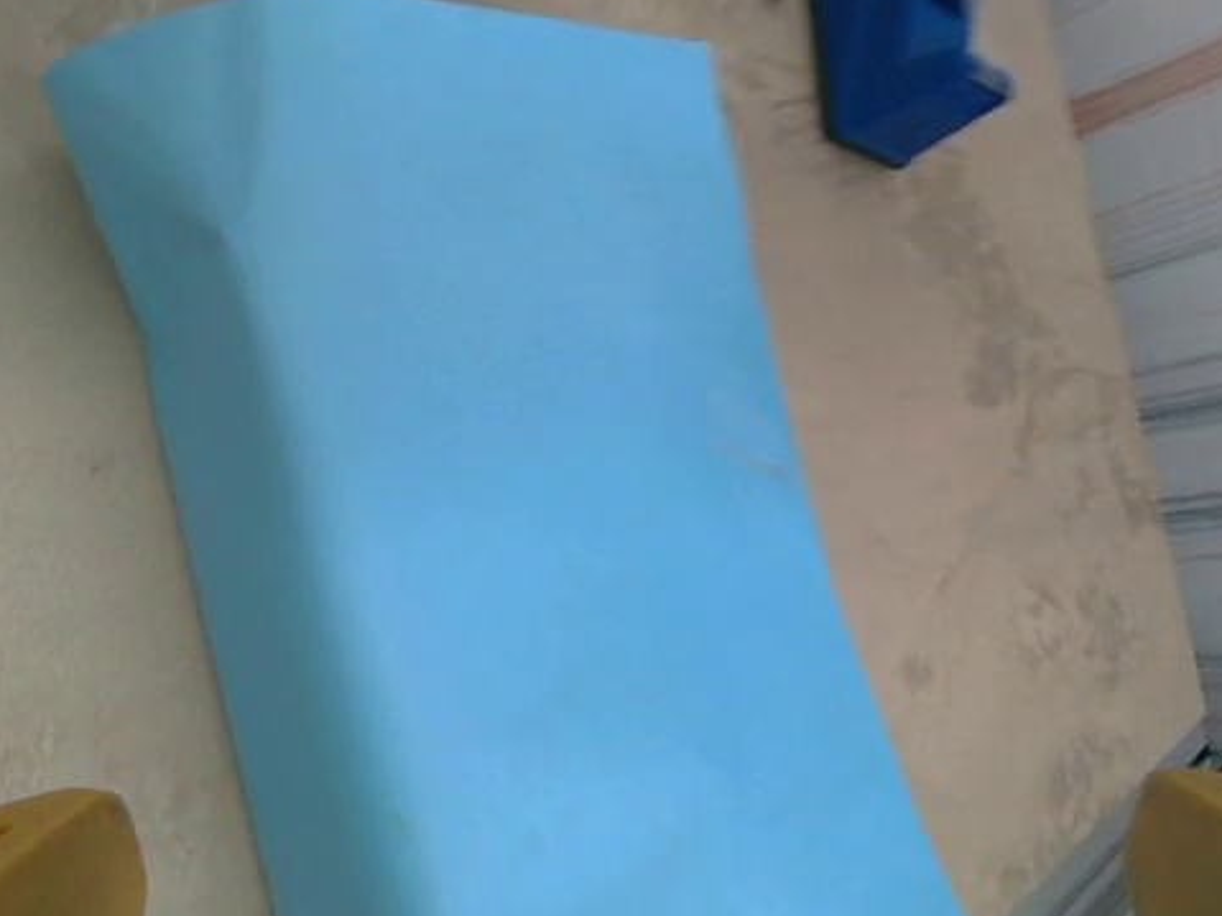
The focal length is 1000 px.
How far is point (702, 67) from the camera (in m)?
0.275
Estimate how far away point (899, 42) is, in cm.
42.8
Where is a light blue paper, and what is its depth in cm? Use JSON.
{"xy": [588, 825], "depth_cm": 21.0}
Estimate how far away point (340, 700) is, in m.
0.192
